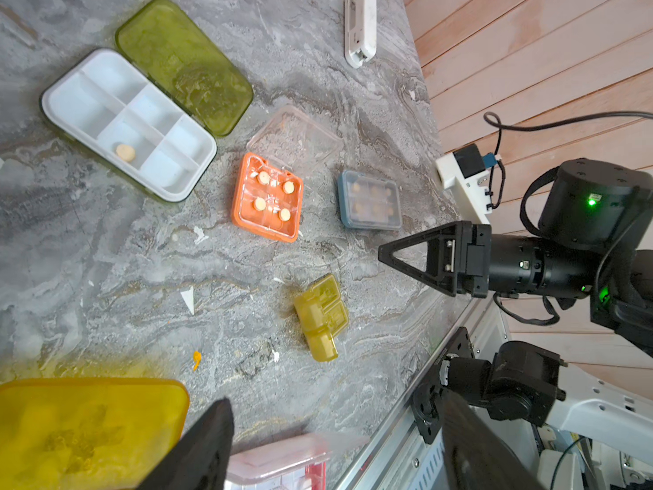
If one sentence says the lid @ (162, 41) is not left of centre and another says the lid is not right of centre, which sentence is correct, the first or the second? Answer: The second.
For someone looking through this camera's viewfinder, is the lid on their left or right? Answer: Left.
